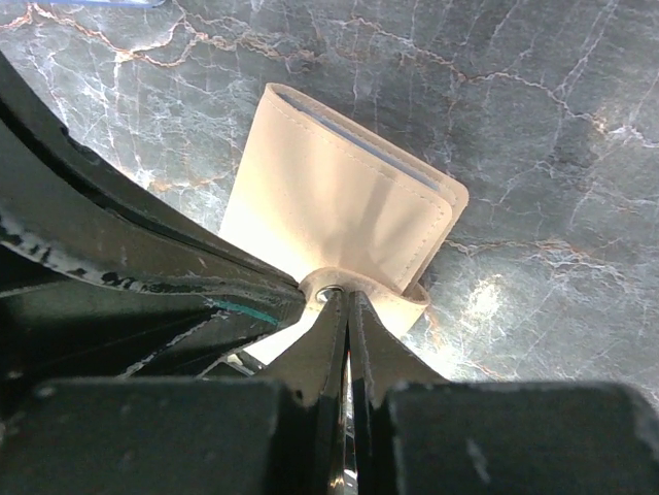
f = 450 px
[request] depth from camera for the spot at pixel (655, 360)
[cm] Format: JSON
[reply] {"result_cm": 14.1}
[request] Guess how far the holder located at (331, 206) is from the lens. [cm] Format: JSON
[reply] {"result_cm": 14.7}
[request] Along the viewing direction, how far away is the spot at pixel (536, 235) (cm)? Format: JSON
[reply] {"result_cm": 14.2}
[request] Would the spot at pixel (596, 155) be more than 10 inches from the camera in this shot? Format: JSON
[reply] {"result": false}
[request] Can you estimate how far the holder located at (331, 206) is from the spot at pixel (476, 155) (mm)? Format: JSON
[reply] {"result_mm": 50}
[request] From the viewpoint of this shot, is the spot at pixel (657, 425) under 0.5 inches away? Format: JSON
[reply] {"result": false}
